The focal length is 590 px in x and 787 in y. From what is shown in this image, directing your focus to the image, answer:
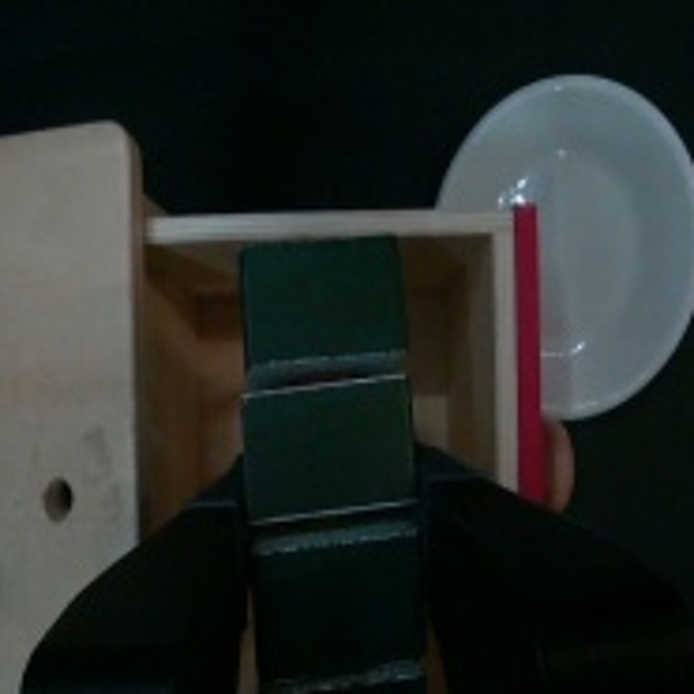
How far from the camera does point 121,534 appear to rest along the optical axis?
15.0 cm

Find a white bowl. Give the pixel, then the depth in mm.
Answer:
(605, 219), 246 mm

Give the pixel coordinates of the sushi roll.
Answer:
[324, 369]

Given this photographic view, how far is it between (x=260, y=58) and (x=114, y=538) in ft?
0.617

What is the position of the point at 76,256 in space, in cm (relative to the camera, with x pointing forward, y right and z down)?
(15.4, -7.2, -1.8)

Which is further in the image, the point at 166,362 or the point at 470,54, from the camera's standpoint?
the point at 470,54

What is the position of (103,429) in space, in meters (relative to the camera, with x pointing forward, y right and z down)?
(0.152, -0.065, 0.016)

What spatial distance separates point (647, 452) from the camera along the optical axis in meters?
0.242

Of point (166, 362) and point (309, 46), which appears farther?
point (309, 46)

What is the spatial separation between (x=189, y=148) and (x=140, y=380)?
145mm

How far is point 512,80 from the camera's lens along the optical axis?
10.26 inches

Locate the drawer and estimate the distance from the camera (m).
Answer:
[193, 369], 0.246 m

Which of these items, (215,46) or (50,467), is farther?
(215,46)

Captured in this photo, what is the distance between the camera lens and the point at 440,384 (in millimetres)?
250

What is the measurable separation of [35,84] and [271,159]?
0.126m

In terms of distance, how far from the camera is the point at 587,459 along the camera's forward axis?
0.797 ft

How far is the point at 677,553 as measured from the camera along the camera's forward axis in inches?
9.39

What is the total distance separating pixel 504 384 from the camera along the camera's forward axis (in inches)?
6.35

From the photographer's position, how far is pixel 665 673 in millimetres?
73

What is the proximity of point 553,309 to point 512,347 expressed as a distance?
0.094m
